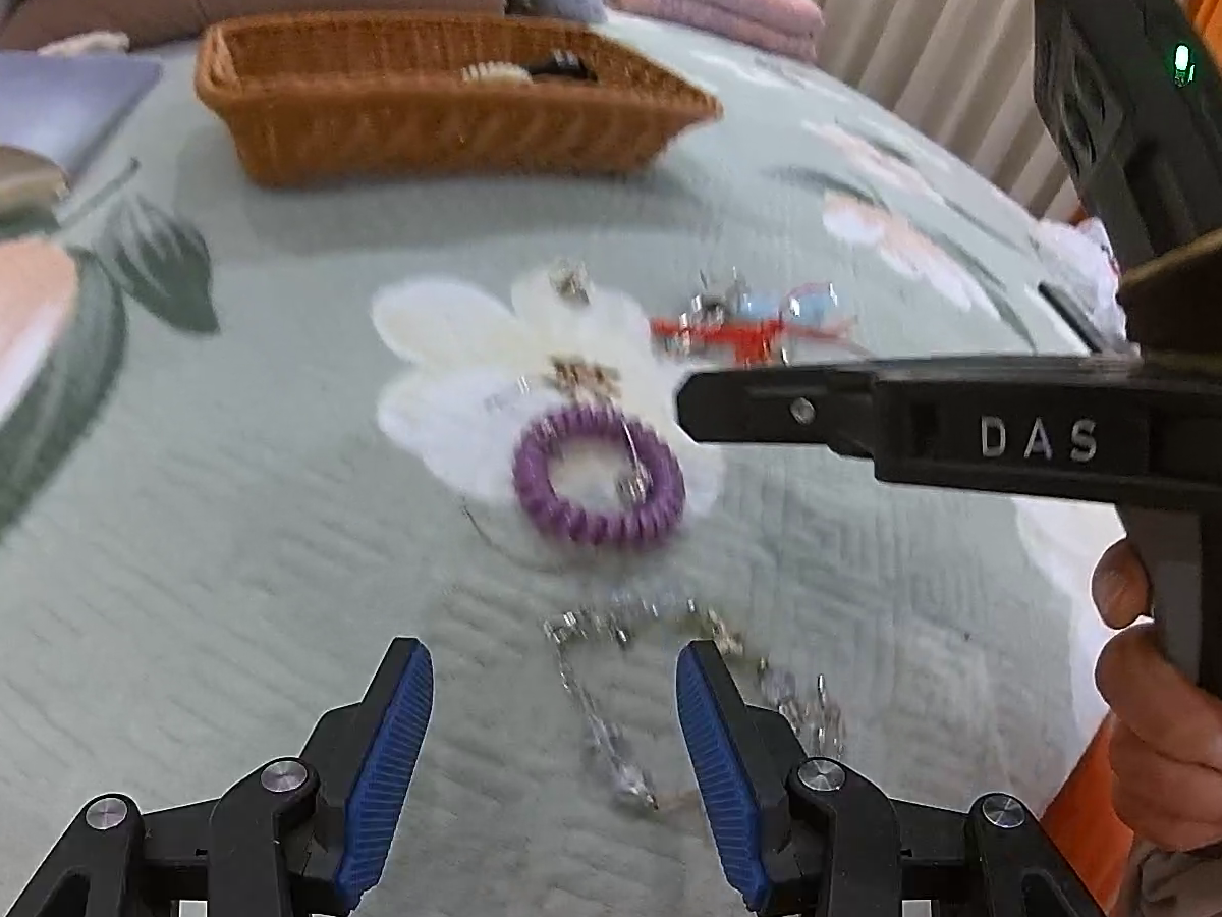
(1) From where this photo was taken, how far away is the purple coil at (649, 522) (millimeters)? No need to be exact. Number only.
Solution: 178
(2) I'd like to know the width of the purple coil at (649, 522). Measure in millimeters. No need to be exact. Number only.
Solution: 53
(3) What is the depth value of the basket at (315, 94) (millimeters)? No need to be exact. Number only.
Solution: 210
